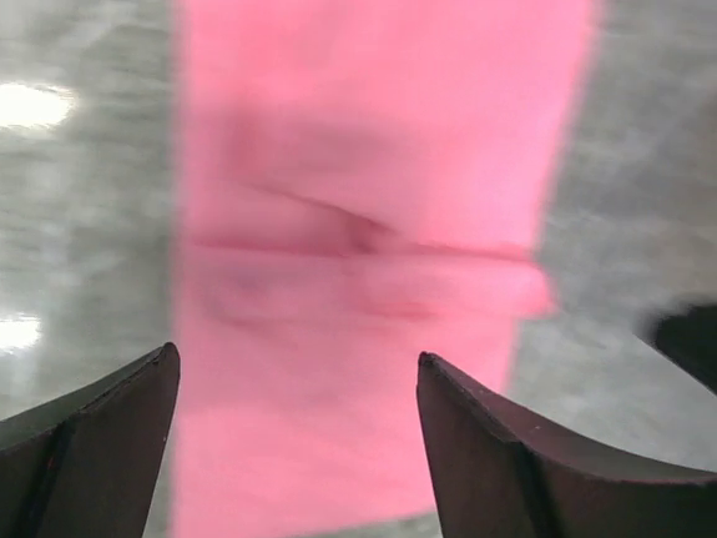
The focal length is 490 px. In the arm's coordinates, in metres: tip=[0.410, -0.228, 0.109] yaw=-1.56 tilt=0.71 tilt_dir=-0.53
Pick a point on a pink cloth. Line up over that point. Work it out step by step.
Pink cloth: at (369, 150)
Spot straight below the gripper: (225, 287)
Offset right in the picture: about 0.073 m
Offset up in the picture: about 0.063 m
Picture right, in the arm's axes = (cos(yaw), sin(yaw)) = (cos(-1.56), sin(-1.56)) = (0.011, -1.000)
Picture up, in the arm's axes = (-sin(yaw), cos(yaw)) = (1.000, 0.011)
Move = offset right * picture right + offset up * picture up = 0.073 * (0.011, -1.000) + 0.063 * (1.000, 0.011) = (0.064, -0.072) m
New position = tip + move = (0.410, -0.228) + (0.064, -0.072) = (0.474, -0.300) m
Length of the move = sqrt(0.064^2 + (-0.072)^2) = 0.096 m
Lined up before the move (within 0.02 m)? 0.096 >= 0.02, so no
